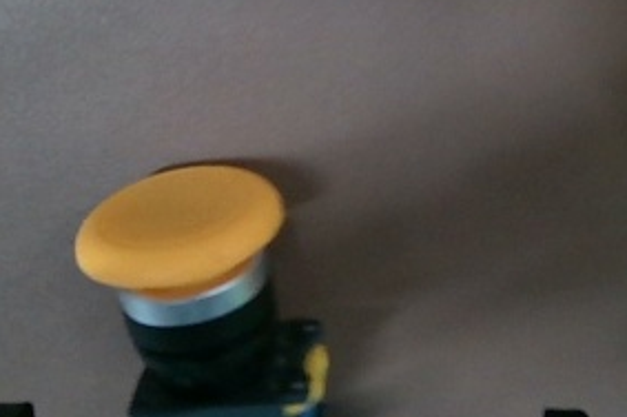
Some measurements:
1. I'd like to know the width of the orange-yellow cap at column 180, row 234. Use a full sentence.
A grasp on the orange-yellow cap at column 180, row 234 requires a jaw opening of about 4 cm.
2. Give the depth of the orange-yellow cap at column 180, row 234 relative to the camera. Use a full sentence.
In camera coordinates, the orange-yellow cap at column 180, row 234 has a depth of 16 cm.
